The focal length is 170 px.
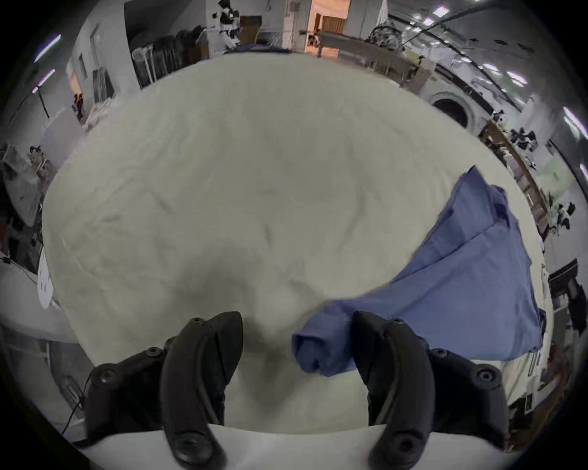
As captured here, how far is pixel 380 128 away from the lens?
0.794 feet

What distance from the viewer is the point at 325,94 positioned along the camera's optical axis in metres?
0.270

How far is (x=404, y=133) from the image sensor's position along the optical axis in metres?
0.253

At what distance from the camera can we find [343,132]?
22.3cm

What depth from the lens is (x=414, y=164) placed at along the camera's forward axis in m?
0.218

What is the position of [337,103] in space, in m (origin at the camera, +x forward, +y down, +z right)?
(0.258, -0.247, 0.080)

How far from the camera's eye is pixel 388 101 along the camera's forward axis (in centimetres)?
32.8

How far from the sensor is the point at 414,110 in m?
0.350

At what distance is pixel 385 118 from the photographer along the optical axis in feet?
0.875

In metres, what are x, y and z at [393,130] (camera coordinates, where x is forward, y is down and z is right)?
(0.249, -0.193, 0.183)

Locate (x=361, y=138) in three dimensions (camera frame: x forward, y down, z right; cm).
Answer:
(22.2, -14.4, 10.0)

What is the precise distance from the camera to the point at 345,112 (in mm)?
246
